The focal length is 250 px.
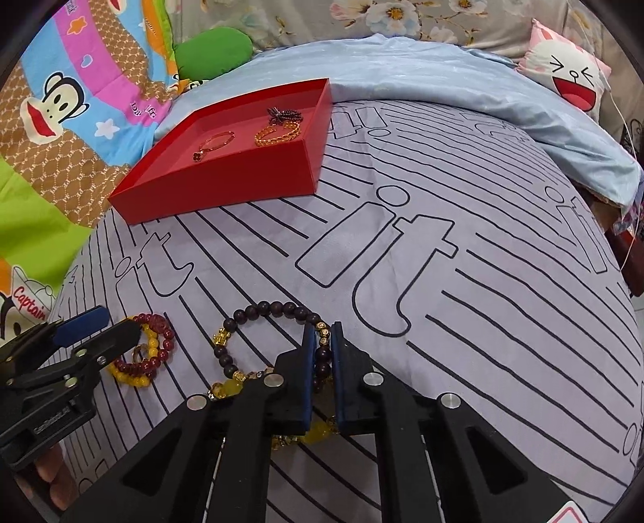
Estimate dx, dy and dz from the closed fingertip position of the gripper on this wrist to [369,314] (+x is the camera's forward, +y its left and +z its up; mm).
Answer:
(3, -24, 13)

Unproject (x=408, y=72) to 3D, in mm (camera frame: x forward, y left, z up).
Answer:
(330, -157, 365)

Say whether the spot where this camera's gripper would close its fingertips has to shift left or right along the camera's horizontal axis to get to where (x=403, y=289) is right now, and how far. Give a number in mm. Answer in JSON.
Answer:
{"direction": "right", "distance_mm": 44}

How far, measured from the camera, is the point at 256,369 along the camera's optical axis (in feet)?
0.41

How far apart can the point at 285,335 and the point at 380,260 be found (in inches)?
2.80

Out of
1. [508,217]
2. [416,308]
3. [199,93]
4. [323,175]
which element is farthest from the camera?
[199,93]

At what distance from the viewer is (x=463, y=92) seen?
265mm

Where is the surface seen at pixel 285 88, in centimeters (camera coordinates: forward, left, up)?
(30.1, 5.7, 27.6)

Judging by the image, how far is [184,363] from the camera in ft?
0.43

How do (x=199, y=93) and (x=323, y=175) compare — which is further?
(x=199, y=93)

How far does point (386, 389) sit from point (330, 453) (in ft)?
0.18

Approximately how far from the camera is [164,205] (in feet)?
0.68

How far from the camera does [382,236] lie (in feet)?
0.52

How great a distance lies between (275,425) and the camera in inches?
2.57

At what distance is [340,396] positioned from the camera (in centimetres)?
7.5

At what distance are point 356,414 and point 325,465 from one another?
5.3 cm

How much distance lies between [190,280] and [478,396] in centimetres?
19.7

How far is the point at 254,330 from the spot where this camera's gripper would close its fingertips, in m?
0.04

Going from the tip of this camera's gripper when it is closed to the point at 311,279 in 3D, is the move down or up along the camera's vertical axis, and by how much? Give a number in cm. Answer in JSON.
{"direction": "up", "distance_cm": 3.1}

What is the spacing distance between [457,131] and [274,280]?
27.0 centimetres

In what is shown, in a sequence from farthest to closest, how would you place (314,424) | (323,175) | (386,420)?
(323,175) > (314,424) > (386,420)

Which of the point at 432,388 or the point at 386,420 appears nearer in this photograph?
the point at 386,420

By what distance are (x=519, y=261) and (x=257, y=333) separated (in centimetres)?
17.4

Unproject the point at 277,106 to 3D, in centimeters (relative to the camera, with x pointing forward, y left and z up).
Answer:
(32.5, 7.1, 25.9)

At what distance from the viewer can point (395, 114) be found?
275mm

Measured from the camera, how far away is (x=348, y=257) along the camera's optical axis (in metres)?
0.15

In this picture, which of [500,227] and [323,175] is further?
[323,175]
